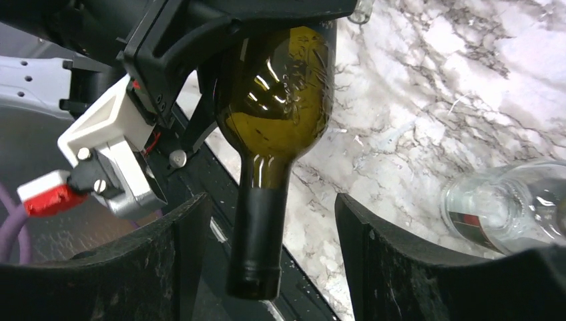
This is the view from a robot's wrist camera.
Query: Horizontally, relative to the marble at (450,68), is the wine bottle at (273,93) left or right in the picture?
Result: left
Query: To reach the marble at (450,68), which is stationary, would the wine bottle at (273,93) move closer to the camera or farther from the camera?
Result: farther
